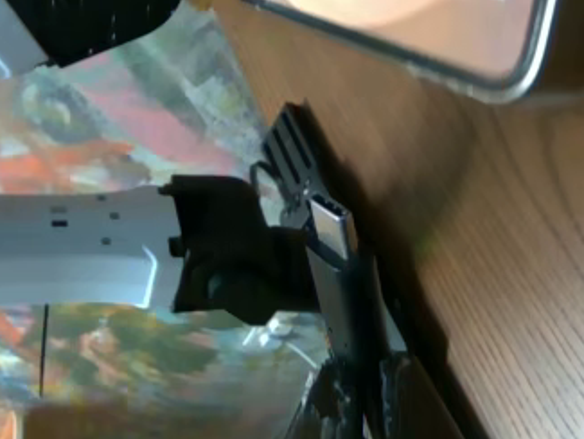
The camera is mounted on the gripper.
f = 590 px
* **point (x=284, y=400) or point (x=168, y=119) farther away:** Point (x=284, y=400).
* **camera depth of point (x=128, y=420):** 65.0 inches.
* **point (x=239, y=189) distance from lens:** 16.2 inches.
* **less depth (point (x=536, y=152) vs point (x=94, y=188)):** Point (x=536, y=152).
